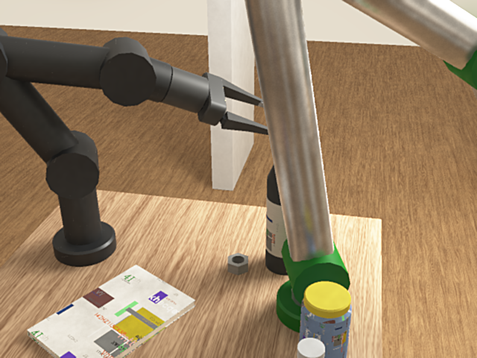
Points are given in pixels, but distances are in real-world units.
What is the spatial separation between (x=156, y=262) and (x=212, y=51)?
1.54m

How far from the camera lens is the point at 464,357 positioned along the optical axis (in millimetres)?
1862

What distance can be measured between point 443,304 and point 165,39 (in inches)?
149.46

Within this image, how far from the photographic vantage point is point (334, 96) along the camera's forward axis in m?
3.93

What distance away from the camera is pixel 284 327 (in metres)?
0.97

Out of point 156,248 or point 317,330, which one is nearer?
point 317,330

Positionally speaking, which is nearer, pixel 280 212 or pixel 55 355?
pixel 55 355

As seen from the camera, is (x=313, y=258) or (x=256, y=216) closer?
(x=313, y=258)

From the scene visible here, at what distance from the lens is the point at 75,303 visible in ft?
3.31

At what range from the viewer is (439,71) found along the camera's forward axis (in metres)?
4.38

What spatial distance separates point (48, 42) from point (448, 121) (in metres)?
3.04

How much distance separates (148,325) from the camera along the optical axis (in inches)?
37.81

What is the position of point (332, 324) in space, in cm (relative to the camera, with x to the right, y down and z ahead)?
(12.8, 19.6, 79.4)

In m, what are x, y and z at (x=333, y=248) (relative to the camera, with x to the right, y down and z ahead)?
(0.152, 0.111, 0.936)

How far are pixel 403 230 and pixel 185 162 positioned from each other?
1177 millimetres

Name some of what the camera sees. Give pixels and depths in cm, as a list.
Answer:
- jar [327, 317]: 79.2 cm
- book [112, 318]: 97.6 cm

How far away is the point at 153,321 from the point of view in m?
0.97

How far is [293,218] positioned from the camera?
88.0 cm
